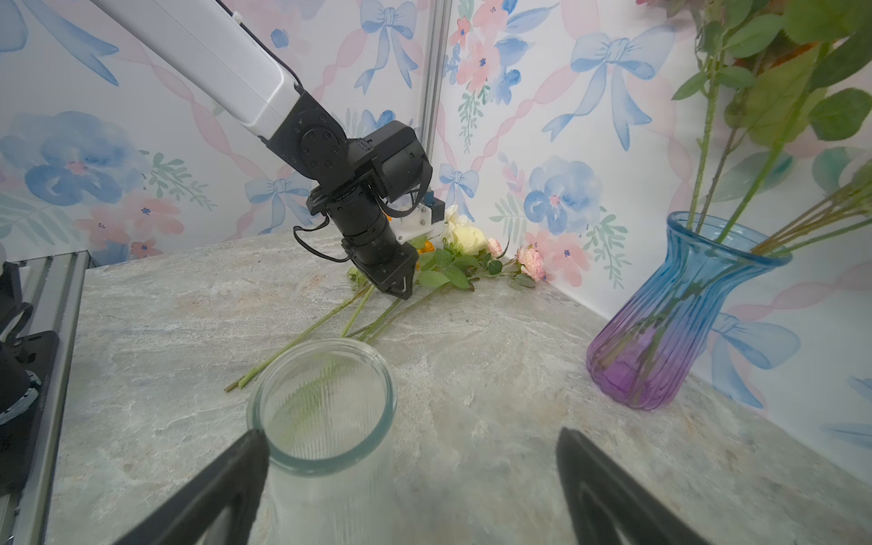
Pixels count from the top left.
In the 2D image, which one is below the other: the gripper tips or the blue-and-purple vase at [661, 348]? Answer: the gripper tips
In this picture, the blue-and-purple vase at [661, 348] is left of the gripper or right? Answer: right
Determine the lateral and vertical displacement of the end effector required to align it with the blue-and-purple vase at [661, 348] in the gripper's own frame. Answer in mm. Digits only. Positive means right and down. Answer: [302, 153]
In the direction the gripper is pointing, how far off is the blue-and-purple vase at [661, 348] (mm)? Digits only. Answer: 222
